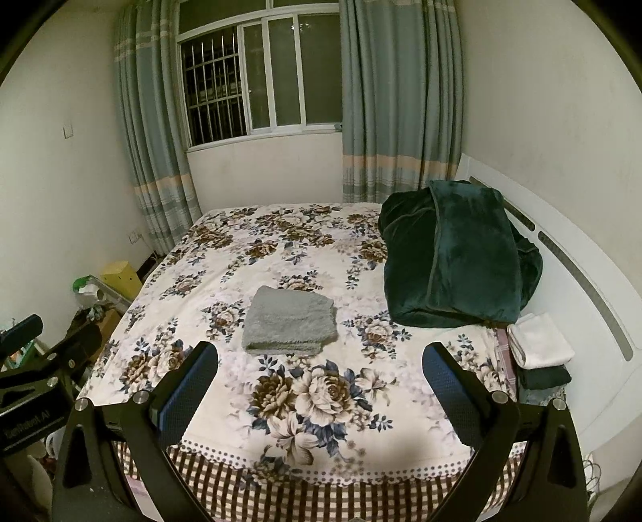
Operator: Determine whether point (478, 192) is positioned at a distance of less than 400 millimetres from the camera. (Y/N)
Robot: N
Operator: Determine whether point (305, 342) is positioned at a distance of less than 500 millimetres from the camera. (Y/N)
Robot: N
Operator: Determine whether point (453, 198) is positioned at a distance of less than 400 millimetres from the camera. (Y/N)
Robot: N
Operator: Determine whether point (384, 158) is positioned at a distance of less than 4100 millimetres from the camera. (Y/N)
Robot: Y
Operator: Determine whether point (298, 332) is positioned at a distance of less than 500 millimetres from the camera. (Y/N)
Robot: N
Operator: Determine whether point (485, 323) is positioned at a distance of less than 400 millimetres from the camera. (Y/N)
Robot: N
